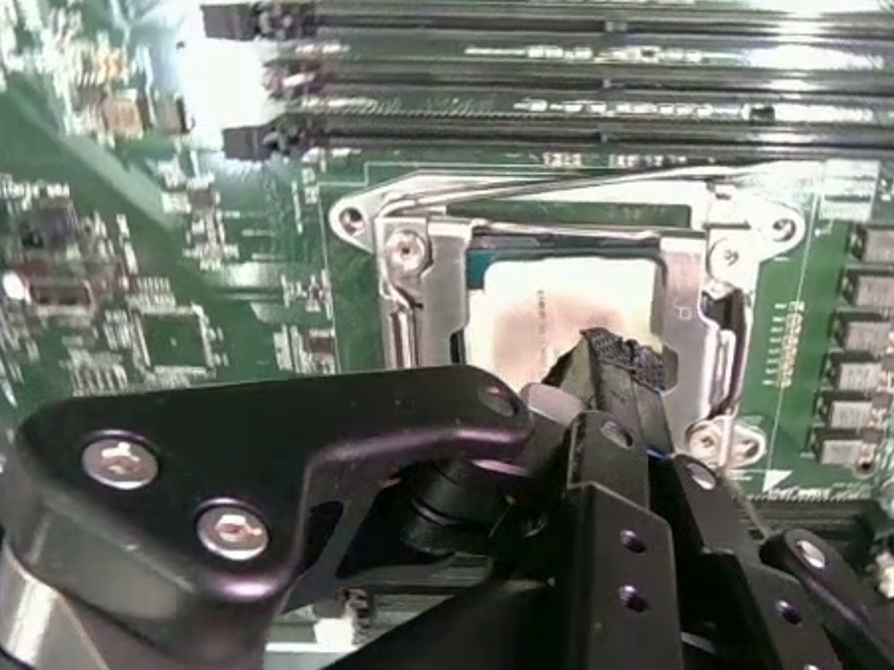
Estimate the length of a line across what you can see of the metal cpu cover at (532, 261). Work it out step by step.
Real size ≈ 9.6 cm
Opposite edges: (335, 208), (751, 320)
Size in the image = √((751 - 335)² + (320 - 208)²) = 431 px
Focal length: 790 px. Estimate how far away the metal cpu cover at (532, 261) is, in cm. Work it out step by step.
Distance = focal length × real size / size in the image = 790 × 9.6 / 431 = 17.6 cm
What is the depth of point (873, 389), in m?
0.189
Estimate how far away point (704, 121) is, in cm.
16.0
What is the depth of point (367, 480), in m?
0.094
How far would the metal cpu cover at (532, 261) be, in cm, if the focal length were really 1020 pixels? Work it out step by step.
Distance = focal length × real size / size in the image = 1020 × 9.6 / 431 = 22.7 cm
